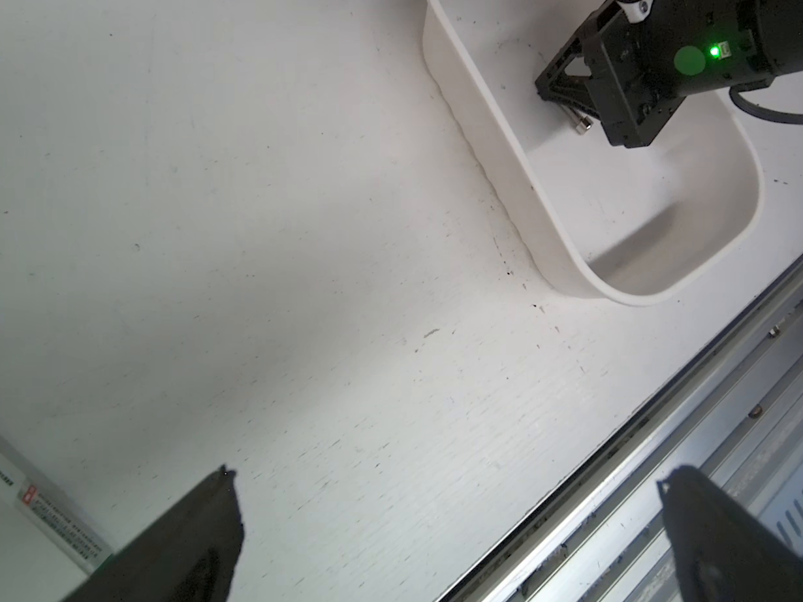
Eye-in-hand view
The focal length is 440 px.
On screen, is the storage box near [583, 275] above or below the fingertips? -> above
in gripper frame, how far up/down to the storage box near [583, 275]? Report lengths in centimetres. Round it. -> 4 down
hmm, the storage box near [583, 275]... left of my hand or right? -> right
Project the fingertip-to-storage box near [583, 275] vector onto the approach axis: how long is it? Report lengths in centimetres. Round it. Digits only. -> 15
